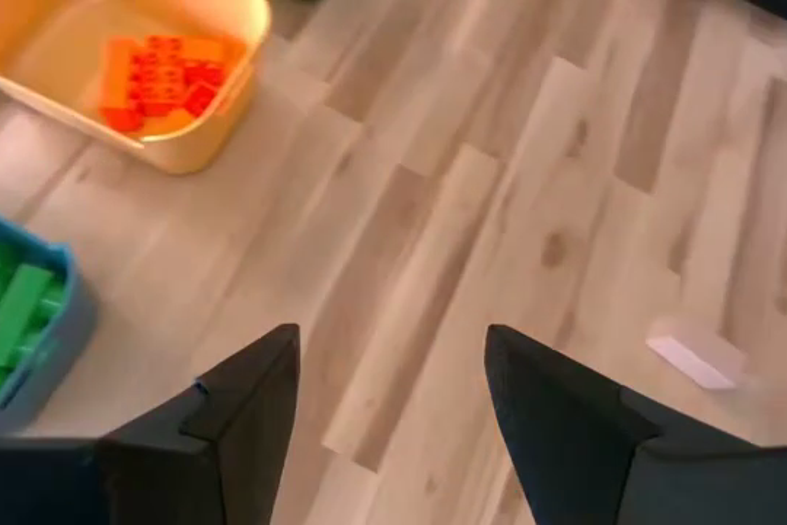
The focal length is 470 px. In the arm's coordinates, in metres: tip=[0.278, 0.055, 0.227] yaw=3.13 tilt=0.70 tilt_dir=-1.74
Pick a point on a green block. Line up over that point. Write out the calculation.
Green block: pixel (12, 315)
Spot straight below the gripper: (328, 406)
Gap right in the picture ≈ -0.203 m
Gap up in the picture ≈ 0.052 m
Picture right, in the arm's axes = (cos(yaw), sin(yaw)) = (cos(3.13), sin(3.13)) = (-1.000, 0.012)
Picture up, in the arm's axes = (-sin(yaw), cos(yaw)) = (-0.012, -1.000)
Move = gap right × picture right + gap up × picture up = -0.203 × (-1.000, 0.012) + 0.052 × (-0.012, -1.000) = (0.202, -0.054) m
New position = tip + move = (0.278, 0.055) + (0.202, -0.054) = (0.480, 0.001) m
Length of the move = √(0.202² + (-0.054)²) = 0.209 m
Lined up already (within 0.02 m)? 0.209 ≥ 0.02, so no
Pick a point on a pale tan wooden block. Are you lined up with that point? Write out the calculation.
Pale tan wooden block: pixel (701, 355)
Spot straight below the gripper: (328, 406)
Gap right in the picture ≈ 0.284 m
Gap up in the picture ≈ 0.036 m
Picture right, in the arm's axes = (cos(yaw), sin(yaw)) = (cos(3.13), sin(3.13)) = (-1.000, 0.012)
Picture up, in the arm's axes = (-sin(yaw), cos(yaw)) = (-0.012, -1.000)
Move = gap right × picture right + gap up × picture up = 0.284 × (-1.000, 0.012) + 0.036 × (-0.012, -1.000) = (-0.284, -0.033) m
New position = tip + move = (0.278, 0.055) + (-0.284, -0.033) = (-0.006, 0.022) m
Length of the move = √((-0.284)² + (-0.033)²) = 0.286 m
Lined up (within 0.02 m)? 0.286 ≥ 0.02, so no
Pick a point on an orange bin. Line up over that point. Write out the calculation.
Orange bin: pixel (31, 41)
Spot straight below the gripper: (328, 406)
Gap right in the picture ≈ -0.250 m
Gap up in the picture ≈ 0.283 m
Picture right, in the arm's axes = (cos(yaw), sin(yaw)) = (cos(3.13), sin(3.13)) = (-1.000, 0.012)
Picture up, in the arm's axes = (-sin(yaw), cos(yaw)) = (-0.012, -1.000)
Move = gap right × picture right + gap up × picture up = -0.250 × (-1.000, 0.012) + 0.283 × (-0.012, -1.000) = (0.247, -0.286) m
New position = tip + move = (0.278, 0.055) + (0.247, -0.286) = (0.525, -0.231) m
Length of the move = √(0.247² + (-0.286)²) = 0.378 m
Lined up already (within 0.02 m)? 0.378 ≥ 0.02, so no
